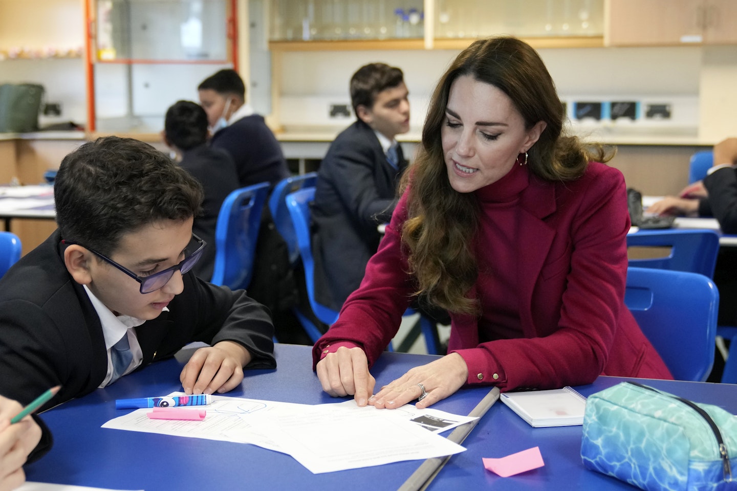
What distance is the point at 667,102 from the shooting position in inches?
227

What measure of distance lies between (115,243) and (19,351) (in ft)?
0.67

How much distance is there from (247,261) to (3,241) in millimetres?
1639

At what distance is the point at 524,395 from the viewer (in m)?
1.17

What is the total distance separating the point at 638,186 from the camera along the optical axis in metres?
5.46

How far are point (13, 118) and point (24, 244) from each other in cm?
230

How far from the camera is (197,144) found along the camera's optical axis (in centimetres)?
335

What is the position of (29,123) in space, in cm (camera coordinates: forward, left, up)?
(631, 290, 105)

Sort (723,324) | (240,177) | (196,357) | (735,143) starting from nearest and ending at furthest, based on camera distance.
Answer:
(196,357), (723,324), (735,143), (240,177)

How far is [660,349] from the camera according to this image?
1.60 metres

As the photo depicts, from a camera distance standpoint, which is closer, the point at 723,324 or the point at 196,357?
the point at 196,357

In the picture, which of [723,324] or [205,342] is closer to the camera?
[205,342]

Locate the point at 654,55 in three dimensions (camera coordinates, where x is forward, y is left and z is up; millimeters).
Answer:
(5797, -2247, 1494)

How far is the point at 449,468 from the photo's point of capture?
91cm

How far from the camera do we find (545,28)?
5.77 metres

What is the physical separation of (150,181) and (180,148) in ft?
7.59

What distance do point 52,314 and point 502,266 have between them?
2.77 feet

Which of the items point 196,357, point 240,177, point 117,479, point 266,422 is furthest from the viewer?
point 240,177

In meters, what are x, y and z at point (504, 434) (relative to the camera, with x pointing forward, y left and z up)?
(1.02, -0.19, -0.26)

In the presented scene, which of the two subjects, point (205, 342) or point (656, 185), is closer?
point (205, 342)

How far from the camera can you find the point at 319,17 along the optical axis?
6148 millimetres

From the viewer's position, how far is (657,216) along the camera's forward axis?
9.38 feet

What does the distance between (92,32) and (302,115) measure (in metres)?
1.85
